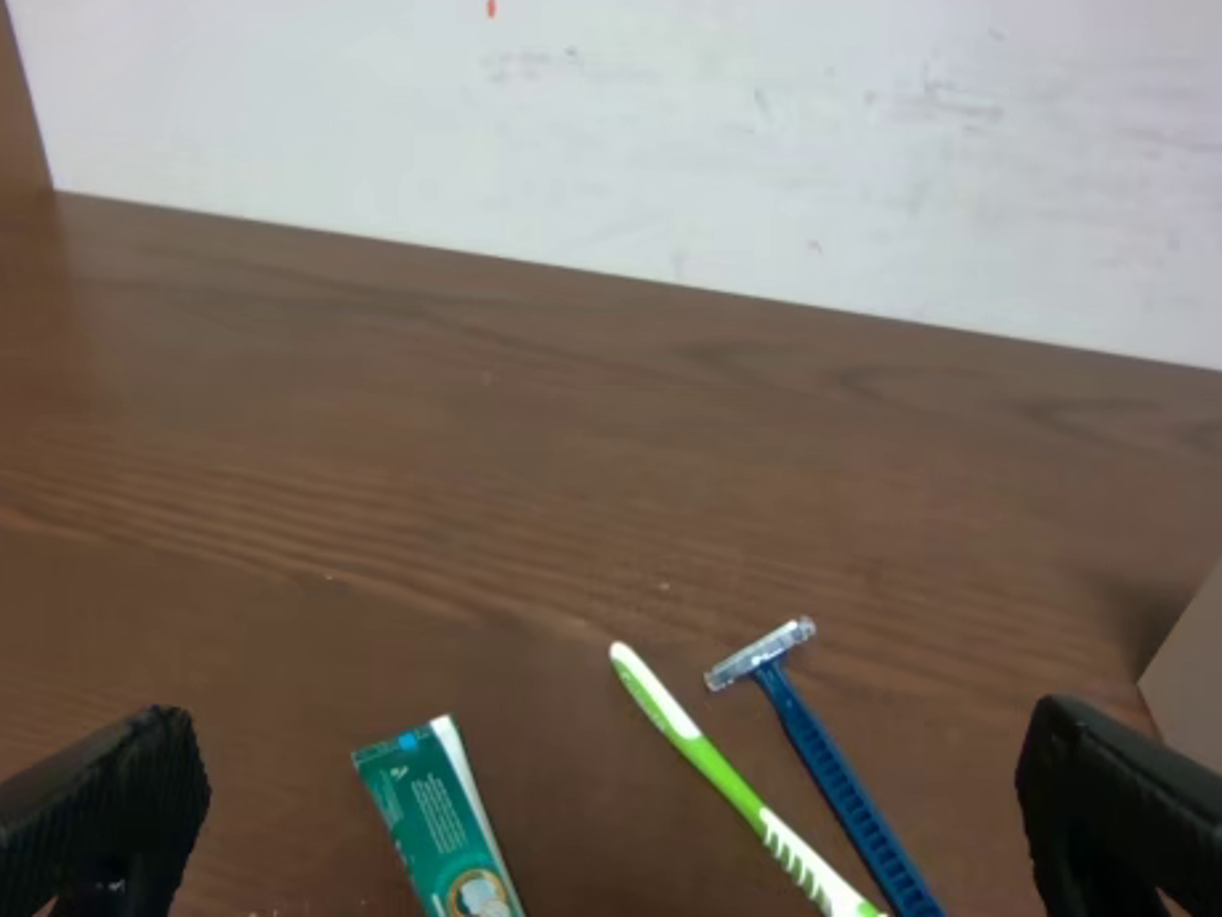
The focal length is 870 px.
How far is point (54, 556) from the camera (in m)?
0.342
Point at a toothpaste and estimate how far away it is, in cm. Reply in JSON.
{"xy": [439, 817], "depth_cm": 24.8}
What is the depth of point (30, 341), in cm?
48.1
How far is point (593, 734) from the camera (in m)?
0.293
